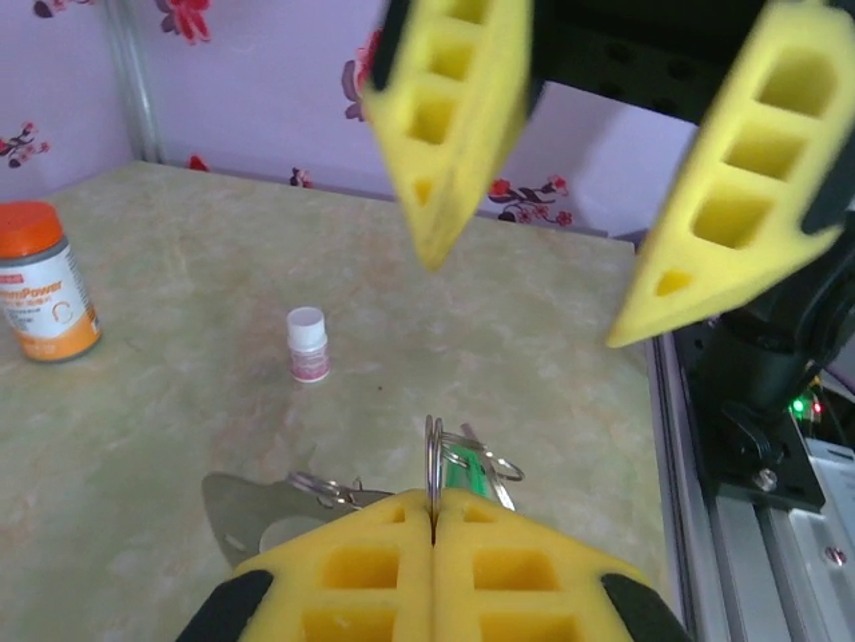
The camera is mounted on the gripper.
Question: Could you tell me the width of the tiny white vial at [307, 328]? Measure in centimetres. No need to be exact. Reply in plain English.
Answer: The physical width of the tiny white vial at [307, 328] comes out to 3 centimetres.

